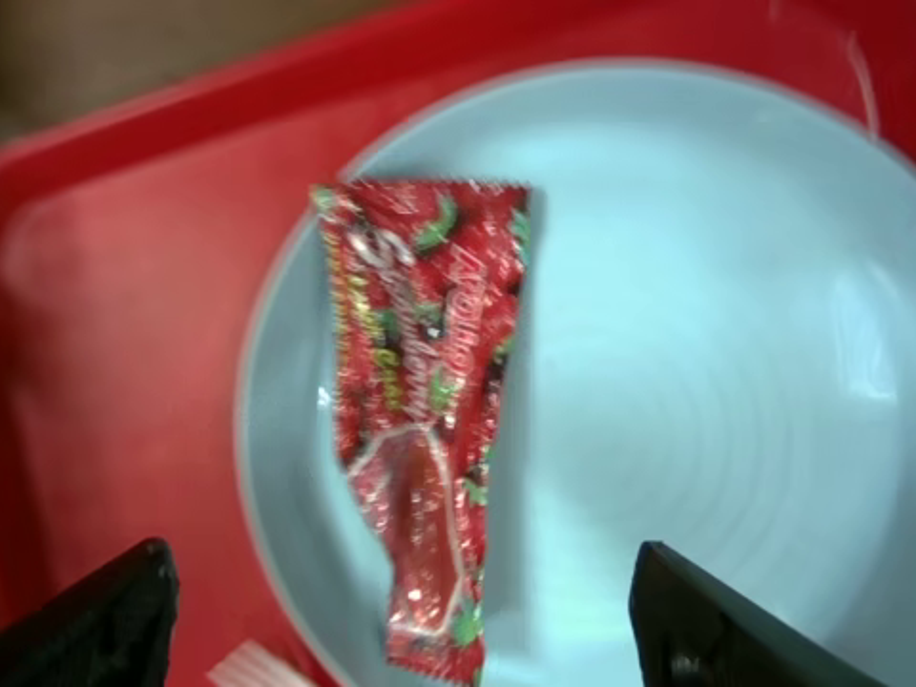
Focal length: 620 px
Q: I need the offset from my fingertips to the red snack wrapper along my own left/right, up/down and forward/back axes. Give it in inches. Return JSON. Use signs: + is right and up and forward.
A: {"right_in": 0.2, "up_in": 1.1, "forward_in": 3.6}
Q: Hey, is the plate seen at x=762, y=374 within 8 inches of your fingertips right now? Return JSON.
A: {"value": true}
